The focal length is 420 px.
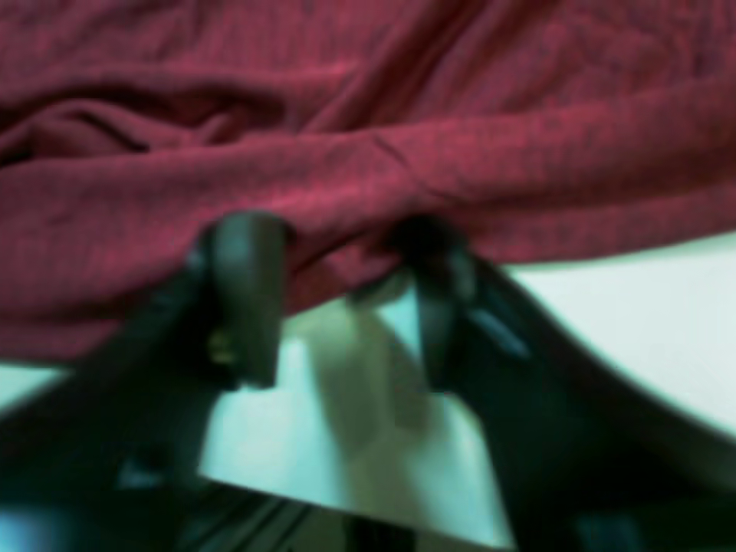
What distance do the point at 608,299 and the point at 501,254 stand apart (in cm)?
2.5

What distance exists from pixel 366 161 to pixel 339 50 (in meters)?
0.03

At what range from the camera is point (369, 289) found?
109mm

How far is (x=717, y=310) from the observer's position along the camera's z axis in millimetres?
98

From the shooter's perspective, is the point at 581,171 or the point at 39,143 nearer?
the point at 581,171

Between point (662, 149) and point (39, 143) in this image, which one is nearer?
point (662, 149)

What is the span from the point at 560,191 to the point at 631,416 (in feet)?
0.19

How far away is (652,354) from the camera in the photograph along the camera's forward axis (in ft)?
0.33

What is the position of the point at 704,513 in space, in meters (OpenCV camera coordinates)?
(0.033, 0.024, 0.043)

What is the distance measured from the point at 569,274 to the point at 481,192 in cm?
2.8

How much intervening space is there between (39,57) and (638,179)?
0.613ft

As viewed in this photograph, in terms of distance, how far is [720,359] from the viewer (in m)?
0.10

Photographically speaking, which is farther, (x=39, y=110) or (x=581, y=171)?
(x=39, y=110)

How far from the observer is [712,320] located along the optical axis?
98 mm

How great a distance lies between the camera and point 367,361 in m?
0.11

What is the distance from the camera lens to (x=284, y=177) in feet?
0.37

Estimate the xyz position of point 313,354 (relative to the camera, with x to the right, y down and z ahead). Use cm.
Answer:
(-1.6, 2.2, 11.8)

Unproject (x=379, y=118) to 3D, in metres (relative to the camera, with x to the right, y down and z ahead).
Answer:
(0.003, -0.042, 0.112)

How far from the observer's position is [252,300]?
0.271 ft

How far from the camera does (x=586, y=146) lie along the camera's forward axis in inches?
3.75

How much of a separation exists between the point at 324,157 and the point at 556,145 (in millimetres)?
55
